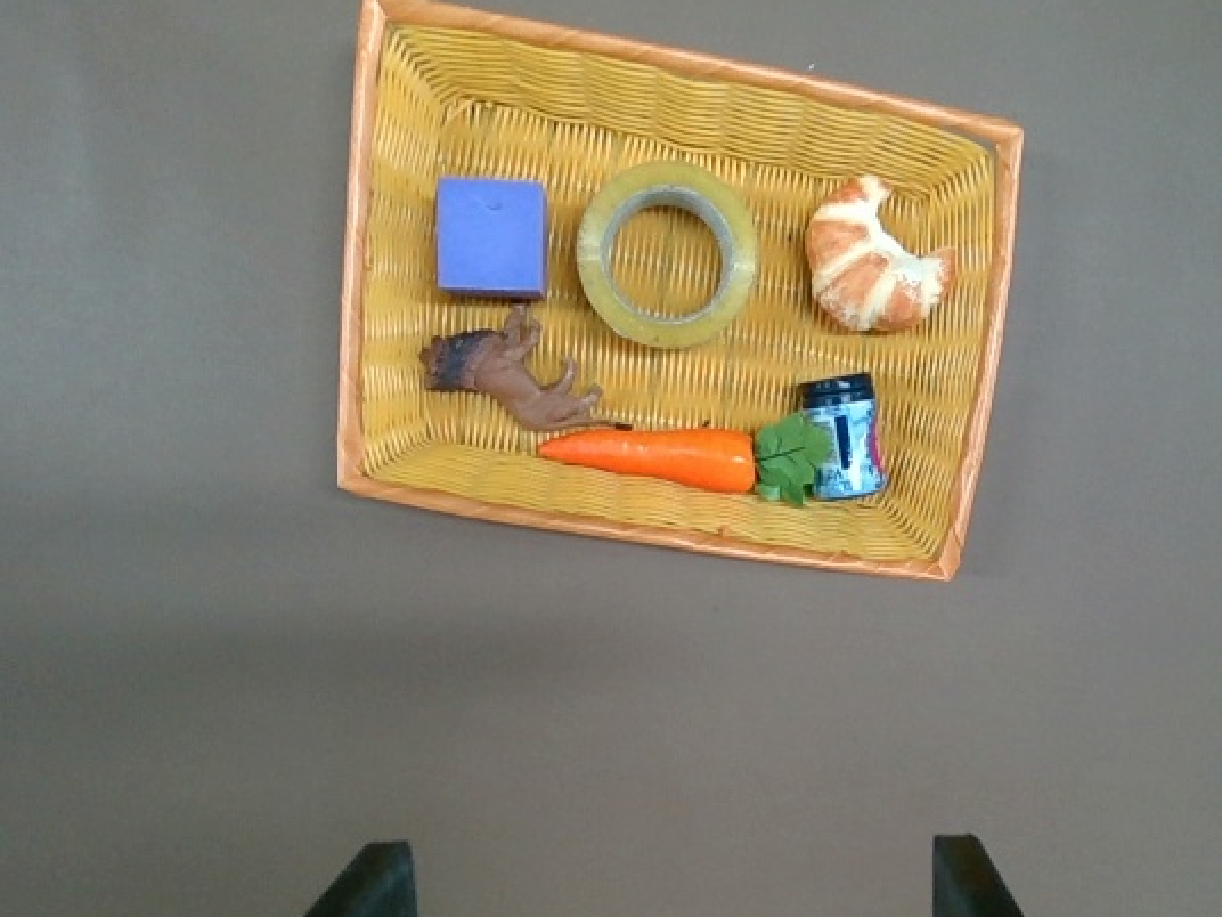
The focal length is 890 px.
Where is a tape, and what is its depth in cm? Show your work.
Location: (680, 185)
Edge pixels: (666, 163), (666, 347)
Apparent span = 347 - 163 = 184 px
True span ~ 11.0 cm
Distance = focal length * true span / apparent span = 890 * 11.0 / 184 = 53.2 cm
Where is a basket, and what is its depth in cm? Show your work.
Location: (463, 92)
Edge pixels: (347, 242), (998, 342)
Apparent span = sqrt((998 - 347)**2 + (342 - 242)**2) = 659 px
True span ~ 39.4 cm
Distance = focal length * true span / apparent span = 890 * 39.4 / 659 = 53.2 cm
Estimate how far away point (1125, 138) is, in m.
0.605
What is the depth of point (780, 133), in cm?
55.1
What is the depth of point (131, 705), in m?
0.591
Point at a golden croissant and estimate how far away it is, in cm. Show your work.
Location: (869, 281)
Edge pixels: (816, 211), (926, 314)
Apparent span = sqrt((926 - 816)**2 + (314 - 211)**2) = 151 px
True span ~ 9.5 cm
Distance = focal length * true span / apparent span = 890 * 9.5 / 151 = 56.0 cm
